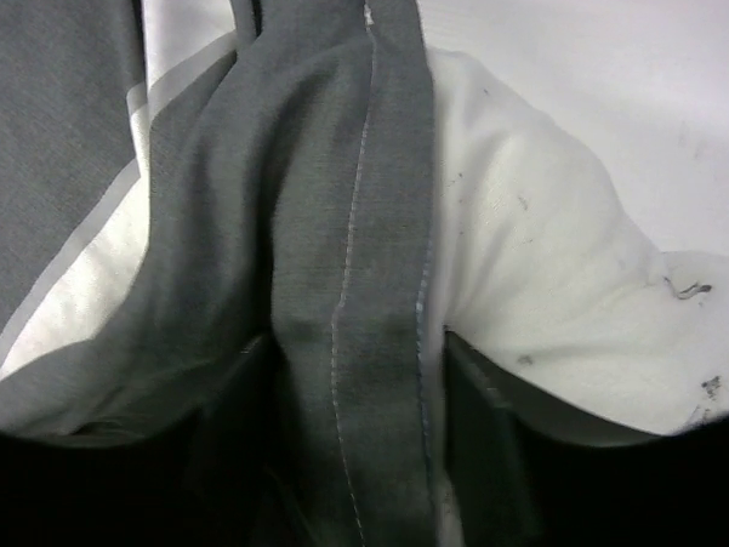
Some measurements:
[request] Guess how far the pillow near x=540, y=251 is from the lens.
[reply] 161mm.
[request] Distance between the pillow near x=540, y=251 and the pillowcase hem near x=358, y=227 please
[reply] 62mm.
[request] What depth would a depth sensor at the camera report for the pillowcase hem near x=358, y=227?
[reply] 153mm.
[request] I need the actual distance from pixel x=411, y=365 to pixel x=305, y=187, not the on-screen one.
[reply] 69mm.
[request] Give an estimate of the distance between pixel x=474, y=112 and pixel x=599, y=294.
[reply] 76mm.
